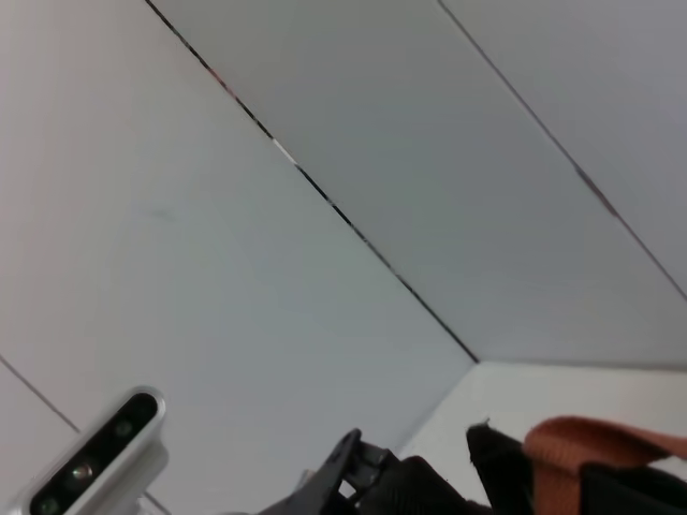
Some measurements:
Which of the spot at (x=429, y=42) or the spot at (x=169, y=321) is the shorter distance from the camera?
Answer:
Between the spot at (x=429, y=42) and the spot at (x=169, y=321), the one closer to the camera is the spot at (x=429, y=42).
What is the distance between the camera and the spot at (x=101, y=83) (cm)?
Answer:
By my estimate, the spot at (x=101, y=83) is 78.2 centimetres from the camera.
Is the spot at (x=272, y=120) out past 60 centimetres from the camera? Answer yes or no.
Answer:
yes
